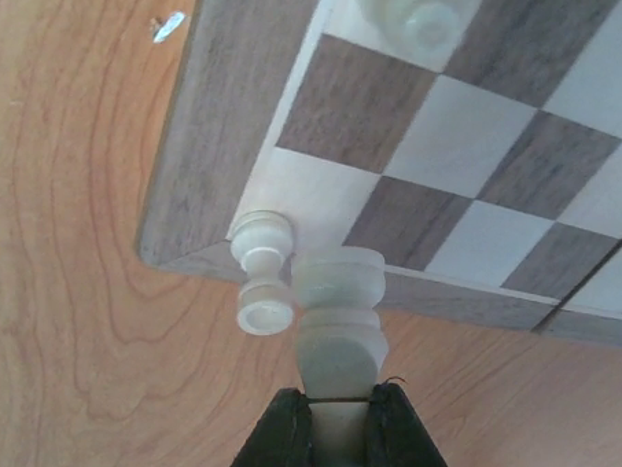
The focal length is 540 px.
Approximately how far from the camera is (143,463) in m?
0.288

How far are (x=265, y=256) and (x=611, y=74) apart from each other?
96 millimetres

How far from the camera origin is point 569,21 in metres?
0.116

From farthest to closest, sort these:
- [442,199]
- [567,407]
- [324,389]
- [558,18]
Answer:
[567,407]
[442,199]
[558,18]
[324,389]

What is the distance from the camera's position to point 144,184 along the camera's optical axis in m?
0.165

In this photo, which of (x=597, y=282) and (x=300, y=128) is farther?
(x=597, y=282)

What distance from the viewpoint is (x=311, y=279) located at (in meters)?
0.096

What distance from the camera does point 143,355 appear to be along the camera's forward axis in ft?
0.735

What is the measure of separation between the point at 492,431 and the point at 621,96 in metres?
0.235

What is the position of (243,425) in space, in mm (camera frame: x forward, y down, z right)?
(272, 96, -34)

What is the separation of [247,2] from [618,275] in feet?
0.499

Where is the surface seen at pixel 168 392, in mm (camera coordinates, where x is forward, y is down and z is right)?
(244, 71, -64)

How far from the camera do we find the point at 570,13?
115mm

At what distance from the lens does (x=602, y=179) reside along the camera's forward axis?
150 millimetres

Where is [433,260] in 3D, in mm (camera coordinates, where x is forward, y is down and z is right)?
(166, 8, 38)

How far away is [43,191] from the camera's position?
0.534 feet

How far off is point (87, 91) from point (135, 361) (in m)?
0.124

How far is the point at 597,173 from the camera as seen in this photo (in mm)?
148

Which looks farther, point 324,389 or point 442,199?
point 442,199

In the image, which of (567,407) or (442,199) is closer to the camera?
(442,199)

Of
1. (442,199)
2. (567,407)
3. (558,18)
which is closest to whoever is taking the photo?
(558,18)

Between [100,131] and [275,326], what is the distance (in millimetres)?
74
